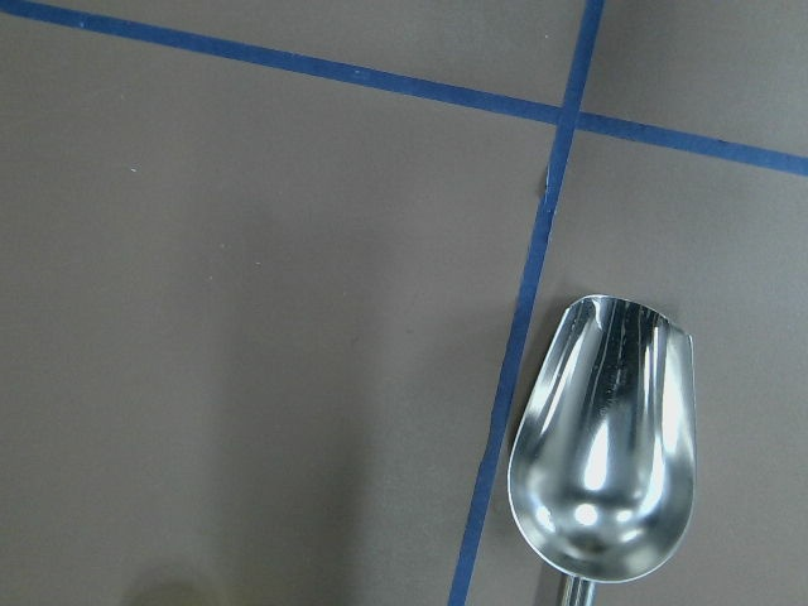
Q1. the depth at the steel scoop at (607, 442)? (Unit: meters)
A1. 0.322 meters

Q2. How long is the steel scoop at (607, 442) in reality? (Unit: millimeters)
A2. 154 millimeters

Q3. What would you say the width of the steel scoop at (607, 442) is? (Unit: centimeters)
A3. 9.7 centimeters

